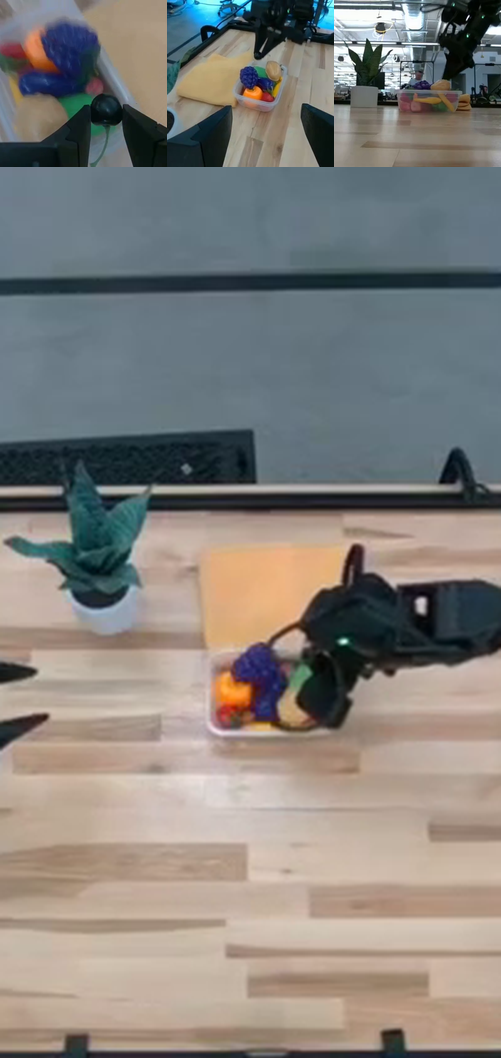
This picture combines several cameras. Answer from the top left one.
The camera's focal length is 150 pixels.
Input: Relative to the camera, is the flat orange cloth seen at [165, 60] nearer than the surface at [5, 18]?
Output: yep
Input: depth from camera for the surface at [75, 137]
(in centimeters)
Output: roughly 6.1 cm
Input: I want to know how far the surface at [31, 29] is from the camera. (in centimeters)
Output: roughly 23.5 cm
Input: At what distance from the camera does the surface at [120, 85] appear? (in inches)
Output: roughly 5.9 in
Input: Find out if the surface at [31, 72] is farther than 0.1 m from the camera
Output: yep
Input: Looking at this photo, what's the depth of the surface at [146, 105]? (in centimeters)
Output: roughly 15.6 cm
